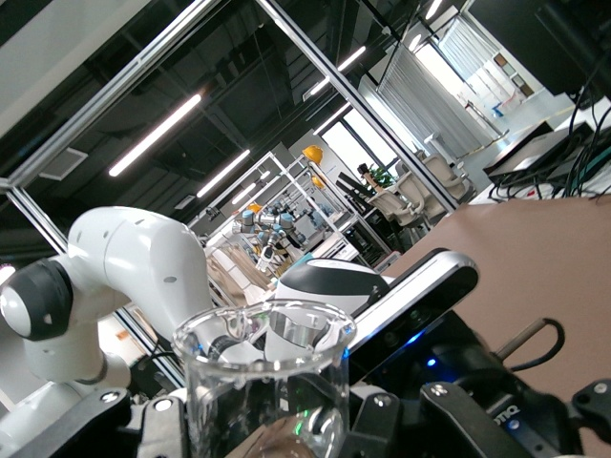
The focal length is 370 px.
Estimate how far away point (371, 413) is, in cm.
10.6
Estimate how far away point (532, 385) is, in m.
0.41
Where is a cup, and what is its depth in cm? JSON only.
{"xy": [265, 364], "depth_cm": 9.5}
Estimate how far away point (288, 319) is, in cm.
13.7
